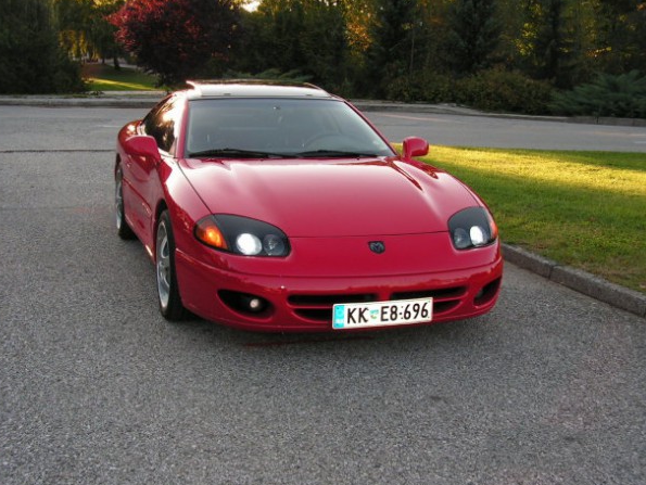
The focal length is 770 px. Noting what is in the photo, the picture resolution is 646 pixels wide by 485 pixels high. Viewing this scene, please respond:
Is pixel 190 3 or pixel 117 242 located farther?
pixel 190 3

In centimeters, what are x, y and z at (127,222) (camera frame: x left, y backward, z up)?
(161, -630, 16)

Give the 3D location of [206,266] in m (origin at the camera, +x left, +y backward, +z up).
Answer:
(0.61, -4.00, -0.12)

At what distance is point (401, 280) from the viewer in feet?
12.9

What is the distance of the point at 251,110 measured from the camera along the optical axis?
17.8 feet

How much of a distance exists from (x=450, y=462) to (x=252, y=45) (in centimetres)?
2788

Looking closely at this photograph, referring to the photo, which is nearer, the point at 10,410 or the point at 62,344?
the point at 10,410

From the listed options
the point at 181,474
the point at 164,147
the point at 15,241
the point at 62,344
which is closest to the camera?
the point at 181,474

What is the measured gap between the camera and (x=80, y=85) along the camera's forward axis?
88.6 feet

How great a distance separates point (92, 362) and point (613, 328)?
121 inches

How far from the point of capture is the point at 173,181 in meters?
4.62

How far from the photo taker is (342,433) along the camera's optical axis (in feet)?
10.6

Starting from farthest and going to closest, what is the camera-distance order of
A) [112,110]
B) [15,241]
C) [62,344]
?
[112,110]
[15,241]
[62,344]

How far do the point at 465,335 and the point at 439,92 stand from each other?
82.1 ft

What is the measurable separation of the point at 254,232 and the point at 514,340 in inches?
65.0

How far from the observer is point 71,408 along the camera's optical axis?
11.0 ft

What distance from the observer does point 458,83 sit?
2833 cm

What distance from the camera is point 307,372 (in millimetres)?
3862

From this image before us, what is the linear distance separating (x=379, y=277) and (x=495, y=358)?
82 centimetres

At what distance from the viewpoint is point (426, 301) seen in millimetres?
3990

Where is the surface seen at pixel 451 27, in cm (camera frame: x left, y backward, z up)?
(-510, -3049, 856)

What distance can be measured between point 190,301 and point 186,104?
6.20 feet

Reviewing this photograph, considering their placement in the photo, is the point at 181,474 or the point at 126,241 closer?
the point at 181,474
